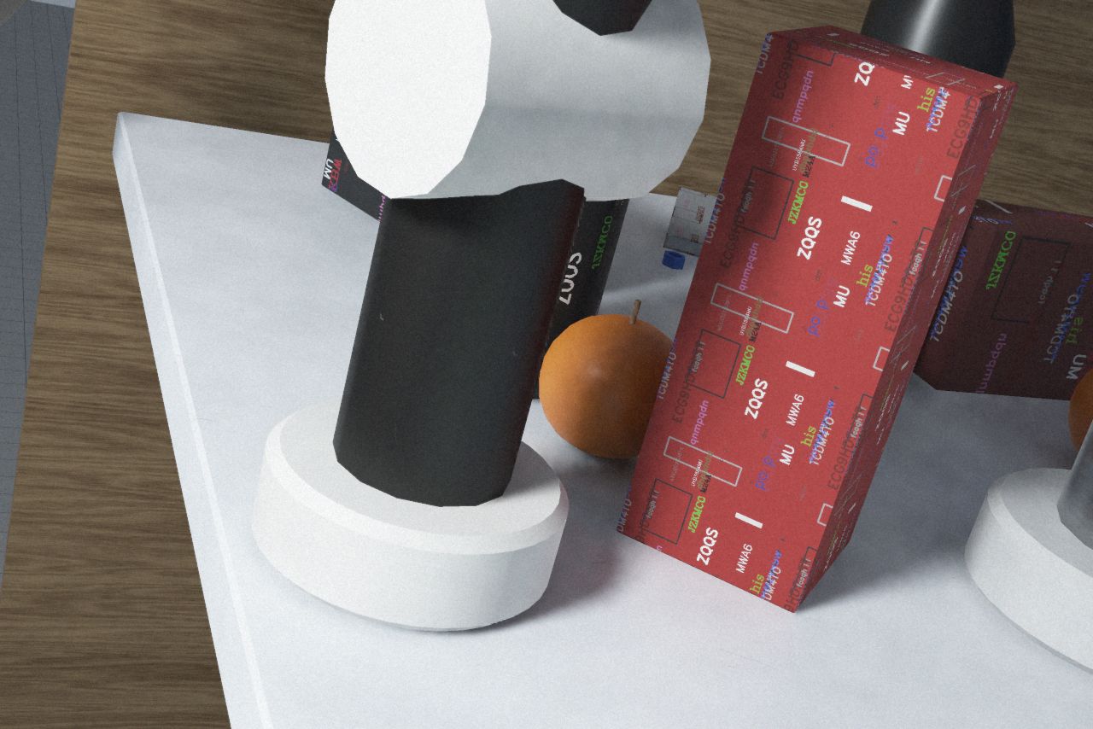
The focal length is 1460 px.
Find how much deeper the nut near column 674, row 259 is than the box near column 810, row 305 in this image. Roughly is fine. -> 387 mm
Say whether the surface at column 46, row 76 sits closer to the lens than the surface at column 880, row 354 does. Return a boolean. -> False
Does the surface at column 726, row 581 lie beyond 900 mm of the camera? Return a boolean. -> False
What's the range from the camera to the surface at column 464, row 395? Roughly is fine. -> 447 mm
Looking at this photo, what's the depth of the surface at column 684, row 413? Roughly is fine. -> 529 mm
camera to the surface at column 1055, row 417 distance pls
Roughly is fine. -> 807 mm
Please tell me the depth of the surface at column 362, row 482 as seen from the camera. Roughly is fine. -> 464 mm
